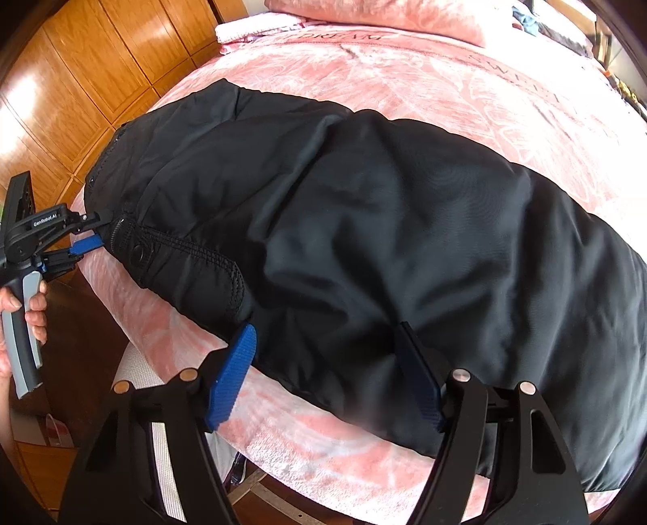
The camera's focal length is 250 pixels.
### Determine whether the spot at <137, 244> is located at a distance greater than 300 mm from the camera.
no

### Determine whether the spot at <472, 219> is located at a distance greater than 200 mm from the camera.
no

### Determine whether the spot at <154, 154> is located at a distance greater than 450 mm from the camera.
no

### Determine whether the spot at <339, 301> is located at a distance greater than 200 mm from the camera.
no

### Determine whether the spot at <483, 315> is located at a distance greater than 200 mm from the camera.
no

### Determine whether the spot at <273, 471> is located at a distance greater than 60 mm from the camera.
yes

